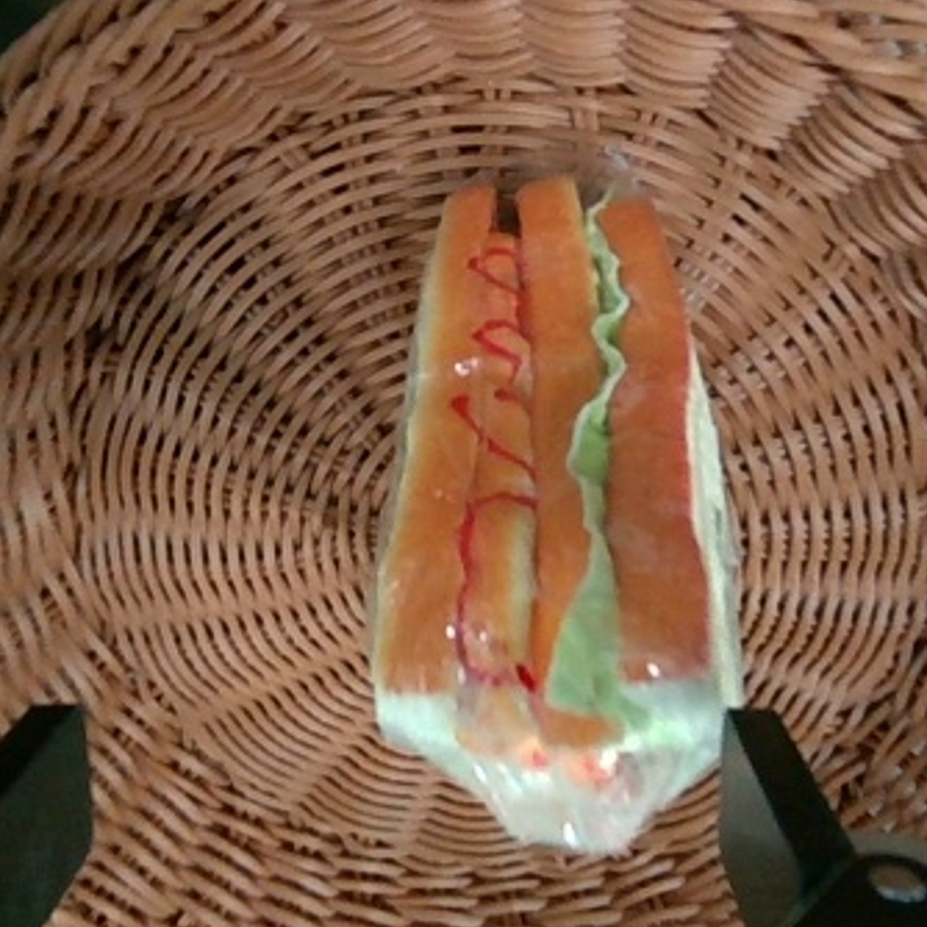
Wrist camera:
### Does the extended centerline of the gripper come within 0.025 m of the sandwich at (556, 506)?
nope

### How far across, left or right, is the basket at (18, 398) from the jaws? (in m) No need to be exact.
0.10 left

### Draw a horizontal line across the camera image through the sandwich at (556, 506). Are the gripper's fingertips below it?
yep

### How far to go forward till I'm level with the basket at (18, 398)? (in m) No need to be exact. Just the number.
0.10

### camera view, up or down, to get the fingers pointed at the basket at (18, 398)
up

